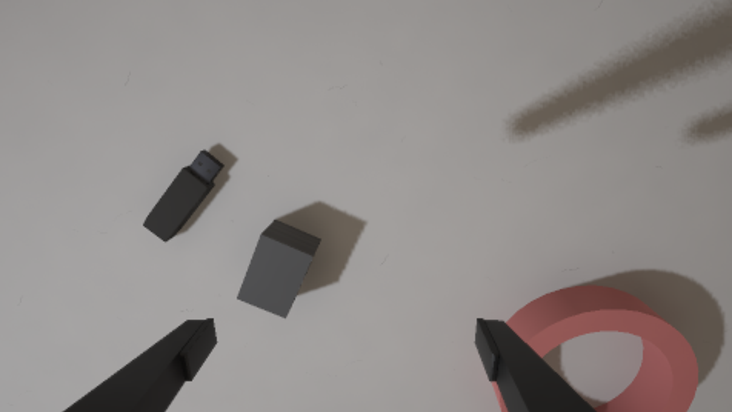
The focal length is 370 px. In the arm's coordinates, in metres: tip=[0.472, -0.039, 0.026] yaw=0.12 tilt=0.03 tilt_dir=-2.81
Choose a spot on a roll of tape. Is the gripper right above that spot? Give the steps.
Roll of tape: pixel (655, 375)
Where the gripper would land: (367, 220)
Offset right in the picture ≈ 0.159 m
Offset up in the picture ≈ -0.086 m
Picture right, in the arm's axes = (cos(yaw), sin(yaw)) = (cos(0.12), sin(0.12)) = (0.993, 0.120)
Picture up, in the arm's axes = (-sin(yaw), cos(yaw)) = (-0.120, 0.993)
Move = offset right * picture right + offset up * picture up = 0.159 * (0.993, 0.120) + (-0.086) * (-0.120, 0.993) = (0.168, -0.066) m
Target = tip + move = (0.472, -0.039) + (0.168, -0.066) = (0.640, -0.105) m
Length of the move = sqrt(0.168^2 + (-0.066)^2) = 0.180 m
Lined up (within 0.02 m)? 0.180 >= 0.02, so no
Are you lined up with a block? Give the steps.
Block: pixel (279, 268)
Where the gripper would land: (367, 220)
Offset right in the picture ≈ -0.042 m
Offset up in the picture ≈ -0.017 m
Picture right, in the arm's axes = (cos(yaw), sin(yaw)) = (cos(0.12), sin(0.12)) = (0.993, 0.120)
Picture up, in the arm's axes = (-sin(yaw), cos(yaw)) = (-0.120, 0.993)
Move = offset right * picture right + offset up * picture up = -0.042 * (0.993, 0.120) + (-0.017) * (-0.120, 0.993) = (-0.040, -0.022) m
Target = tip + move = (0.472, -0.039) + (-0.040, -0.022) = (0.432, -0.061) m
Length of the move = sqrt((-0.040)^2 + (-0.022)^2) = 0.046 m
Lined up (within 0.02 m)? 0.046 >= 0.02, so no
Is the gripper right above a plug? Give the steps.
Plug: pixel (183, 196)
Where the gripper would land: (367, 220)
Offset right in the picture ≈ -0.092 m
Offset up in the picture ≈ 0.015 m
Picture right, in the arm's axes = (cos(yaw), sin(yaw)) = (cos(0.12), sin(0.12)) = (0.993, 0.120)
Picture up, in the arm's axes = (-sin(yaw), cos(yaw)) = (-0.120, 0.993)
Move = offset right * picture right + offset up * picture up = -0.092 * (0.993, 0.120) + 0.015 * (-0.120, 0.993) = (-0.093, 0.004) m
Target = tip + move = (0.472, -0.039) + (-0.093, 0.004) = (0.379, -0.035) m
Length of the move = sqrt((-0.093)^2 + 0.004^2) = 0.093 m
Lined up (within 0.02 m)? 0.093 >= 0.02, so no
